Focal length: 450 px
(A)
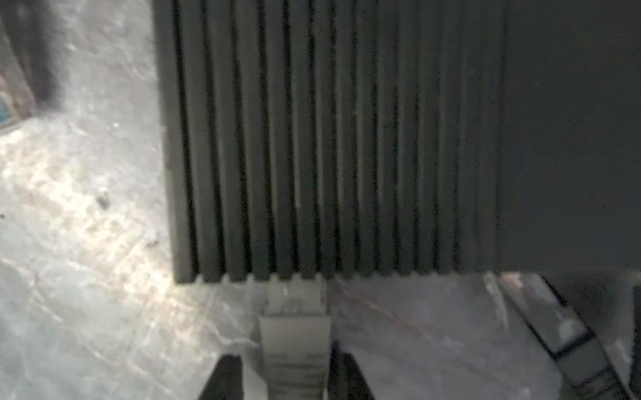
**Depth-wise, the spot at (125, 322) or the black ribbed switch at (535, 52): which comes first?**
The black ribbed switch at (535, 52).

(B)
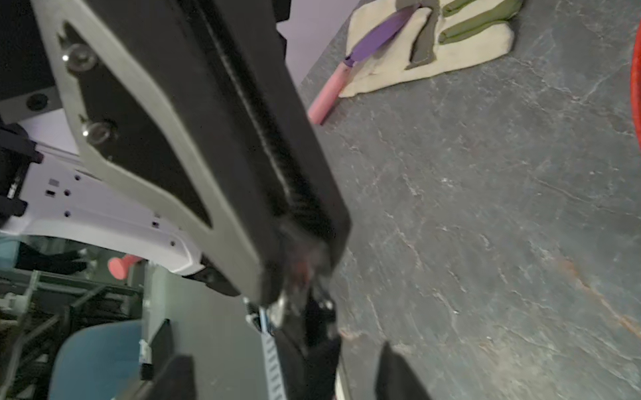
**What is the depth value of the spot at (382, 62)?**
0.539 m.

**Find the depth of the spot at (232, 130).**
0.076 m.

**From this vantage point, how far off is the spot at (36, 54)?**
0.103 m.

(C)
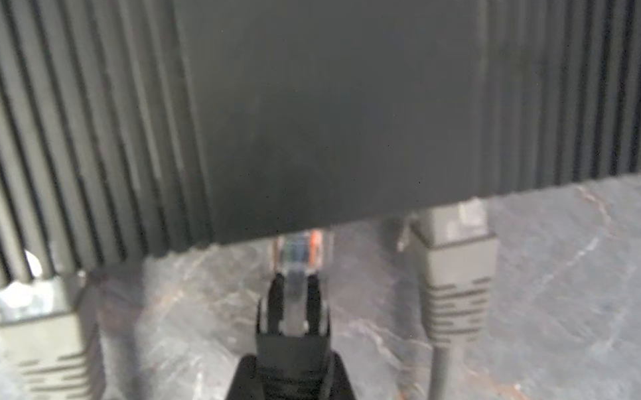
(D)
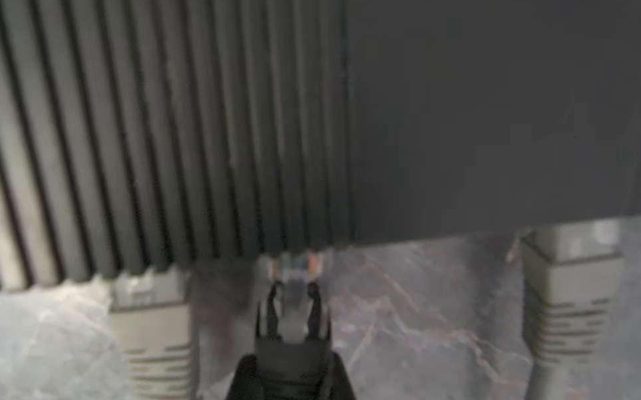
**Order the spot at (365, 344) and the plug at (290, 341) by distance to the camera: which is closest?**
The plug at (290, 341).

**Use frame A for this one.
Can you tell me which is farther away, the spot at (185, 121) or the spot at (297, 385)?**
The spot at (297, 385).

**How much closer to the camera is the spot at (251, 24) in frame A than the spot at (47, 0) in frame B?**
0.023 m.

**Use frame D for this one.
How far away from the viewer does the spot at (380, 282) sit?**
0.100 m.

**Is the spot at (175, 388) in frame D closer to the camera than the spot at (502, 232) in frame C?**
Yes.

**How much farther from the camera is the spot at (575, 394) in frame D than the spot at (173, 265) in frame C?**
0.028 m.

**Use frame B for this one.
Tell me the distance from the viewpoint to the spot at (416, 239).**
0.460 m.

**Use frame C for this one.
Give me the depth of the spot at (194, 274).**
0.095 m.

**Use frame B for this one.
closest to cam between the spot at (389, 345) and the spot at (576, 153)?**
The spot at (576, 153).

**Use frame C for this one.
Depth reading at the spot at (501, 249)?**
0.108 m.

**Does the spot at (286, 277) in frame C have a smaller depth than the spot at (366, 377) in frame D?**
Yes.

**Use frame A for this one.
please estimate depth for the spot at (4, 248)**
0.099 m.

